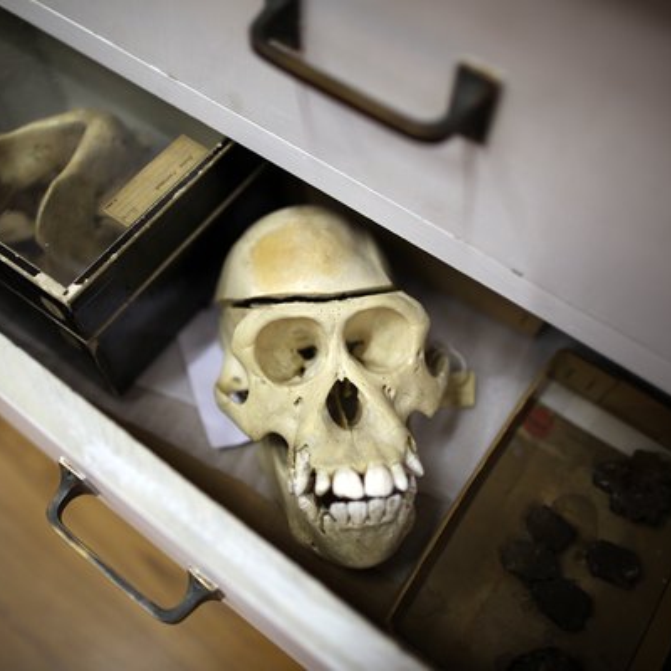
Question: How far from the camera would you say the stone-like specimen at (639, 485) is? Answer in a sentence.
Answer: Seen from the camera, the stone-like specimen at (639, 485) lies at a depth of 574 mm.

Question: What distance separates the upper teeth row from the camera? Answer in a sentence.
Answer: The distance between the lens and the upper teeth row is 488 mm.

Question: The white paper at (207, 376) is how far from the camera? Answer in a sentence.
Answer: The distance between the camera and the white paper at (207, 376) comes out to 637 mm.

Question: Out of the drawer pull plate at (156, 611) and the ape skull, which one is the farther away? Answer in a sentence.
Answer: Comparing the drawer pull plate at (156, 611) with the ape skull, the object at greater depth is the ape skull.

